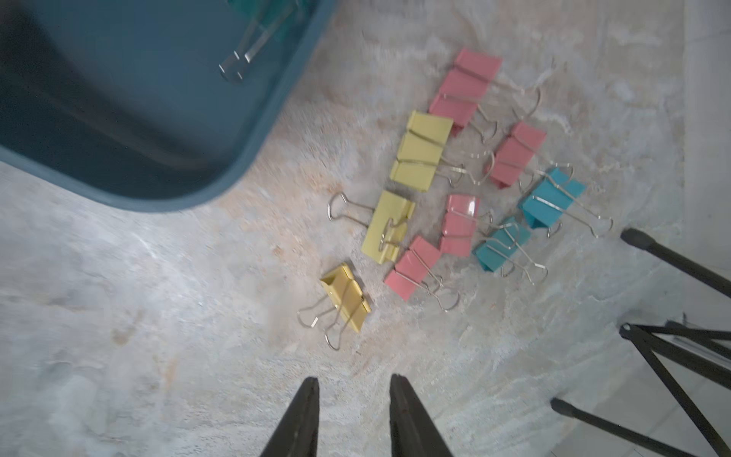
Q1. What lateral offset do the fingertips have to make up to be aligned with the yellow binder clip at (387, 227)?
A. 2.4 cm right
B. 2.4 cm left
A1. A. 2.4 cm right

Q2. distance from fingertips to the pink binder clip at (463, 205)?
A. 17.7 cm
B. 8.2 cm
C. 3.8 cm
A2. A. 17.7 cm

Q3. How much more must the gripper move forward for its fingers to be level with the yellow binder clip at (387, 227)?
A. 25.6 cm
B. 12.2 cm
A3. B. 12.2 cm

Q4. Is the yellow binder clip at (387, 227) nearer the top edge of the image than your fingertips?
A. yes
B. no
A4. A. yes

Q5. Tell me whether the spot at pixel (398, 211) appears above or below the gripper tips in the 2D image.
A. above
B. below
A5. A. above

